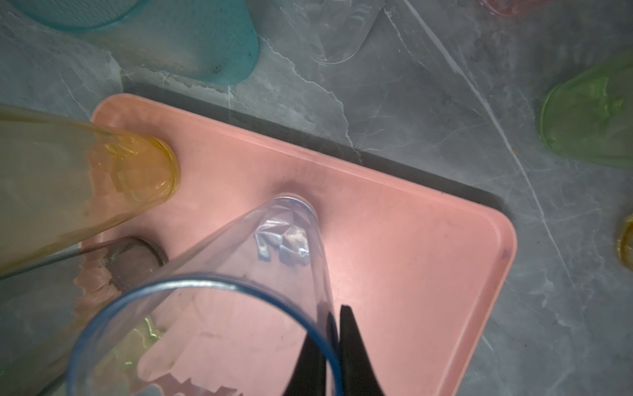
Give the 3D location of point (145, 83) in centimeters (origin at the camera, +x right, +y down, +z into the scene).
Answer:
(-16.2, -8.8, 19.3)

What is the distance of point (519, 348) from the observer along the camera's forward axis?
225 mm

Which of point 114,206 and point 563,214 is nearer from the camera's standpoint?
point 114,206

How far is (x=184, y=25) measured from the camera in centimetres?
9.7

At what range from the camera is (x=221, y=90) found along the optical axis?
0.633 ft

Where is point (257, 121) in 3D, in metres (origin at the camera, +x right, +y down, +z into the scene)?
(-0.064, -0.058, 0.196)

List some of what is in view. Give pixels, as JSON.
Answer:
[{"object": "blue glass", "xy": [267, 247]}]

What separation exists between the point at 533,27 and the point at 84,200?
1.087 feet

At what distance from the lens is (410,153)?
0.650 feet

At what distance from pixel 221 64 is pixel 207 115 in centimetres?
6.7

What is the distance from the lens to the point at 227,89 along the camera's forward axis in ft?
0.633

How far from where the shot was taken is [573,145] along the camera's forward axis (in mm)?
162

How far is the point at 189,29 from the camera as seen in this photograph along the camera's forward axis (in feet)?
0.332

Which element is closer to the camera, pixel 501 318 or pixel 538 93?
pixel 538 93

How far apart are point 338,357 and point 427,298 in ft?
0.588

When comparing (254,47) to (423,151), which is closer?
(254,47)

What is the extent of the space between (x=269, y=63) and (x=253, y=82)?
21mm

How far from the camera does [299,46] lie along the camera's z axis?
0.610 feet
